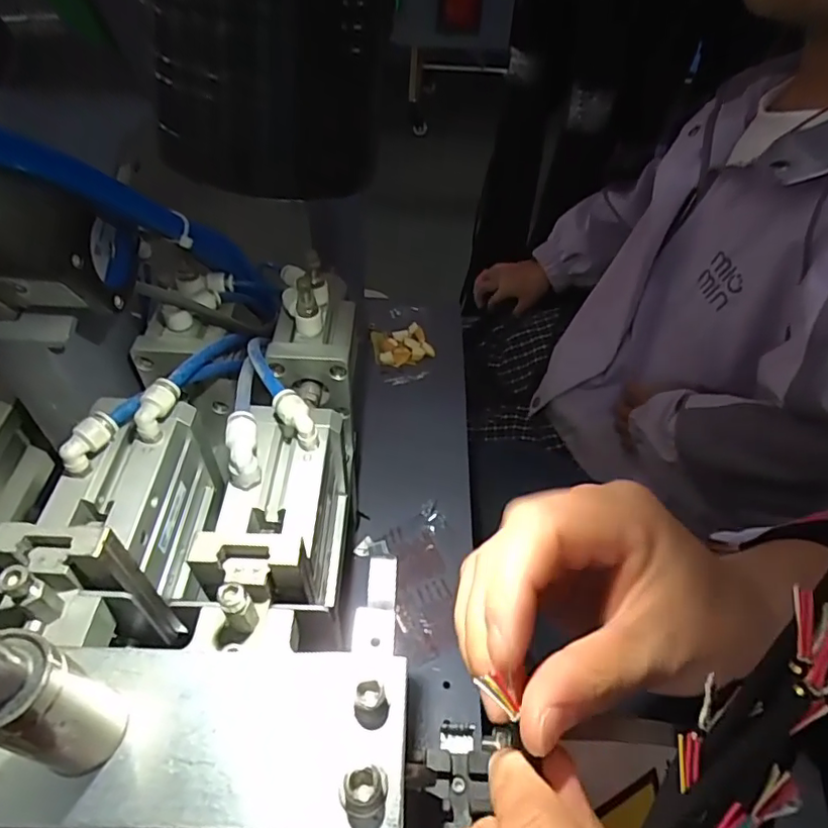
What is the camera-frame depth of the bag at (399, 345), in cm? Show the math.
Edge pixels: (402, 306), (402, 384)
True size across the view ≈ 7.3 cm
Size in pixels = 384 - 306 = 78 px
Focal length ≈ 570 px
Distance from the camera = focal length * true size / size in pixels = 570 * 7.3 / 78 = 53.3 cm
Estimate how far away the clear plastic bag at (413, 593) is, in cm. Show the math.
Edge pixels: (393, 527), (446, 648)
True size across the view ≈ 8.8 cm
Size in pixels = sqrt((446 - 393)^2 + (648 - 527)^2) = 132 px
Distance from the camera = focal length * true size / size in pixels = 570 * 8.8 / 132 = 38.0 cm
